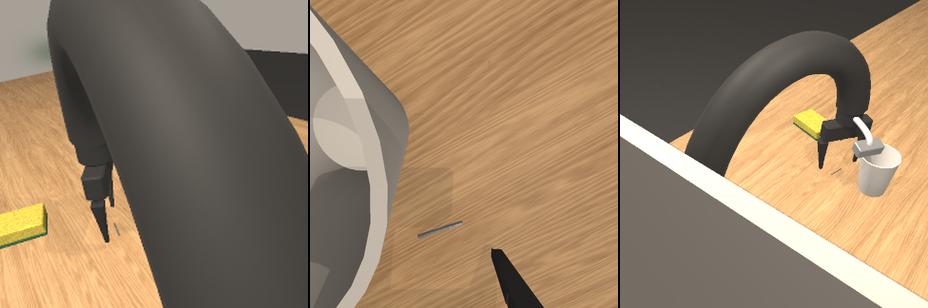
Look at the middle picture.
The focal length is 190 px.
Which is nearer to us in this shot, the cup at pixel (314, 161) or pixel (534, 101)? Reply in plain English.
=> It looks like the cup at pixel (314, 161) is nearer.
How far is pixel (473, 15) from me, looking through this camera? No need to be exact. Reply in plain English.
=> The depth is 12 centimetres.
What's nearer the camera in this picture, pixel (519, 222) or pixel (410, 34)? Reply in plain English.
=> Pixel (410, 34).
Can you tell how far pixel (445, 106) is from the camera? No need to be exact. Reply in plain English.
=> Estimated at 13 centimetres.
